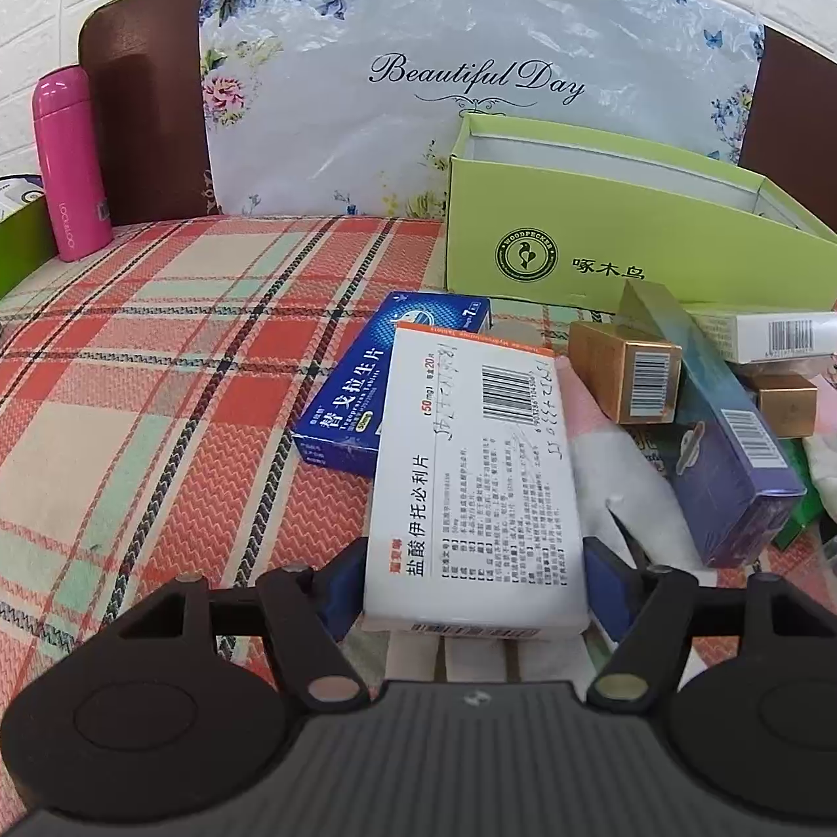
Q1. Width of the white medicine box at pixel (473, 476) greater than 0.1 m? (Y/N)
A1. N.

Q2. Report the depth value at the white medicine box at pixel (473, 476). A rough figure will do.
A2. 15 cm.

